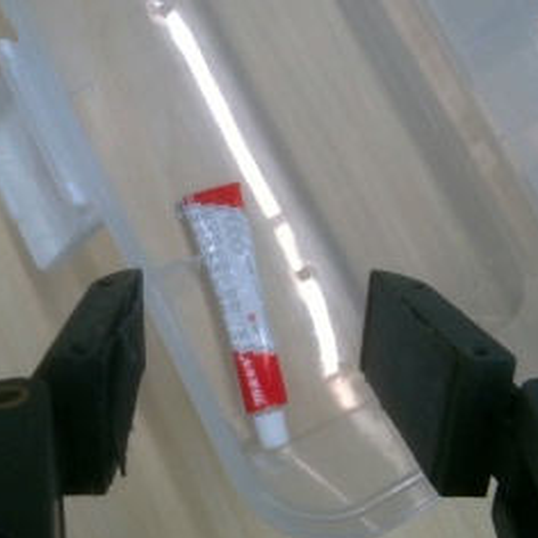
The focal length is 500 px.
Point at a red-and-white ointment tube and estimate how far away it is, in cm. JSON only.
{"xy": [215, 210], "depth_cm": 24.5}
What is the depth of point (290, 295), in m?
0.254
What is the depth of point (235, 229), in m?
0.243
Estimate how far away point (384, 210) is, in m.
0.261
